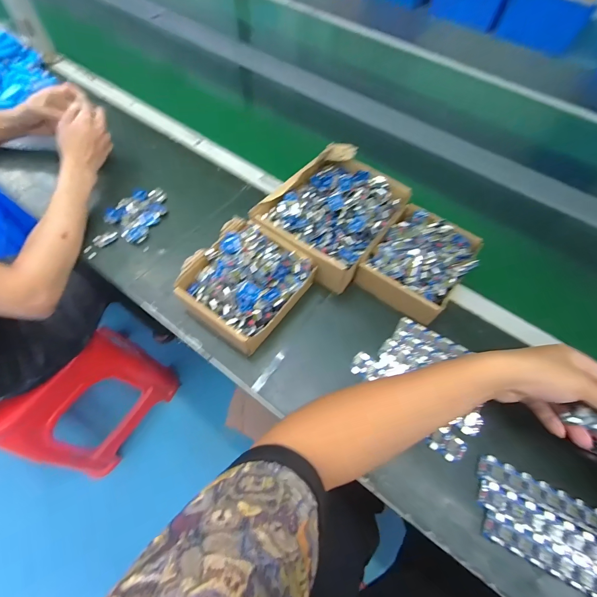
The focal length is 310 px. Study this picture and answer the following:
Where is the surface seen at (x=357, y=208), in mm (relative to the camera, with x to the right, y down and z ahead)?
(98, -150, 517)

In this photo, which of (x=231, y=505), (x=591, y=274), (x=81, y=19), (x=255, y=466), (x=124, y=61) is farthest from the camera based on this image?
(x=124, y=61)

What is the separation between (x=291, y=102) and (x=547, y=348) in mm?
1610

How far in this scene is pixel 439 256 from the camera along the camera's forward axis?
0.471m

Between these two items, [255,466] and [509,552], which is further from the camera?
[509,552]

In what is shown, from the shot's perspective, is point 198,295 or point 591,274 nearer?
point 198,295

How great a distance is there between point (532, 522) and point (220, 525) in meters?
0.375

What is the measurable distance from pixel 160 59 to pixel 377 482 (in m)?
2.466

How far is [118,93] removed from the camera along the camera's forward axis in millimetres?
769

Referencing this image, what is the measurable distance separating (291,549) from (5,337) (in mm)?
657

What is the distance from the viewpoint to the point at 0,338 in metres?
0.568

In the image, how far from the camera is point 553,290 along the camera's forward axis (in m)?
0.783

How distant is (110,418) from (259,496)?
3.614ft

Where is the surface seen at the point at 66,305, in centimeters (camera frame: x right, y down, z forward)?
(-49.6, 1.5, 66.3)

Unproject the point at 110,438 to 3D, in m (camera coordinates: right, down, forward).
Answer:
(-0.620, 0.463, 1.025)

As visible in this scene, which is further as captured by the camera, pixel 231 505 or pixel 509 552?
pixel 509 552

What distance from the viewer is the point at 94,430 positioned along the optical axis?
1054 mm

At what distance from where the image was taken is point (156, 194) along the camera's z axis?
1.897 ft

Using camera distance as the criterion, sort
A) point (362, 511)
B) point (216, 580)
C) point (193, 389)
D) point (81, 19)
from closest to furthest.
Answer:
point (216, 580) → point (362, 511) → point (193, 389) → point (81, 19)

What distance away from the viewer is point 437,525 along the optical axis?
0.364 metres

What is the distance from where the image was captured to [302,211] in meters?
0.513

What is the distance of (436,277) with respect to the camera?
1.520ft

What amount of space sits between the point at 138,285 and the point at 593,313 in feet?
3.202
